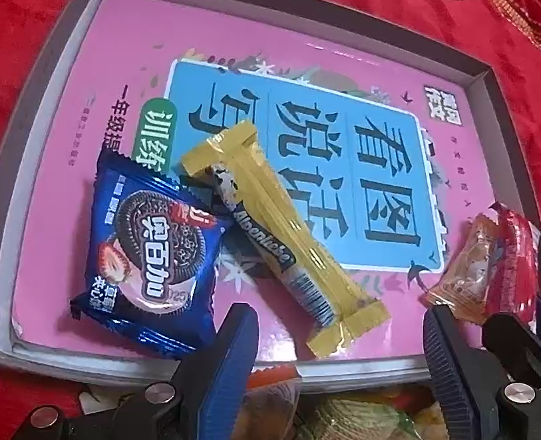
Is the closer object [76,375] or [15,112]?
[76,375]

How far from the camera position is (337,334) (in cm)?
17.8

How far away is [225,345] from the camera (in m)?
0.098

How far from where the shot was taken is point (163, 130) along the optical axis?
0.667 ft

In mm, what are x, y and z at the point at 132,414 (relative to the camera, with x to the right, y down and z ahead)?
(-29, 39, 73)

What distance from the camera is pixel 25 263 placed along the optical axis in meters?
0.156

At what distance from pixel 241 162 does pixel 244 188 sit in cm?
1.4

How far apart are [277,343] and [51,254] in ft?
0.358

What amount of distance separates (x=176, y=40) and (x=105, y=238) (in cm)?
13.6

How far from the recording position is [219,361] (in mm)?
92

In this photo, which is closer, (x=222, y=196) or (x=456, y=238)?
(x=222, y=196)

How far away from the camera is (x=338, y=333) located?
7.00 inches

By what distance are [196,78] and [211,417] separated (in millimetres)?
188

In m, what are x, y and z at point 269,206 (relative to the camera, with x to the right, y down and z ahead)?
(0.000, -0.006, 0.178)

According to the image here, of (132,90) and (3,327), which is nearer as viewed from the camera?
(3,327)

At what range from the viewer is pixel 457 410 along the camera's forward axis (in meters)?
0.077

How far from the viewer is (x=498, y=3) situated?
0.372 metres

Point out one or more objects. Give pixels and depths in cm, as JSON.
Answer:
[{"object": "blue Oreo packet", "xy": [147, 265], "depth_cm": 15.3}, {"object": "small orange candy", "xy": [470, 271], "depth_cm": 20.0}, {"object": "yellow Alpenliebe bar", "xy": [287, 231], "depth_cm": 17.4}, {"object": "shallow grey tray", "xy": [20, 178], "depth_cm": 16.1}]
